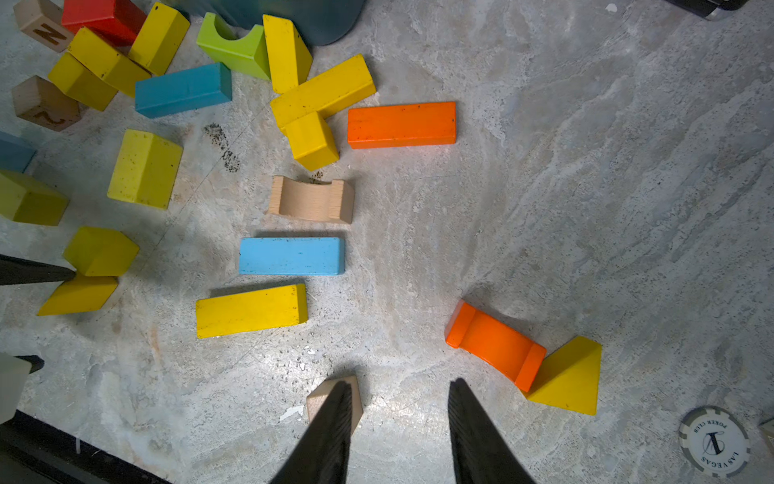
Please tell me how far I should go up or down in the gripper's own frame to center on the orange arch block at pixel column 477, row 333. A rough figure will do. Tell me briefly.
The gripper should go 6 centimetres down.

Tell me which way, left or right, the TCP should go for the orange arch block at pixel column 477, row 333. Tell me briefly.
Right, judging by the image.

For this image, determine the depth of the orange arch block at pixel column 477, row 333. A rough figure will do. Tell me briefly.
It's about 20 centimetres away.

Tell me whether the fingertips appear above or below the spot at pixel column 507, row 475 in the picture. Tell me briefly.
The fingertips appear above the spot at pixel column 507, row 475 in the picture.

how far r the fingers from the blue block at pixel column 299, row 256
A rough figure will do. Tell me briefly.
15 centimetres in a straight line.

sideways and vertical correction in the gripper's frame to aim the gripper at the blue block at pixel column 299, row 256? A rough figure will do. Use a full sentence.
It's 8 centimetres left and 2 centimetres down in the gripper's frame.

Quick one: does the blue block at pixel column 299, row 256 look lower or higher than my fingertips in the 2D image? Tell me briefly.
In the 2D image, the blue block at pixel column 299, row 256 appears higher than the fingertips.

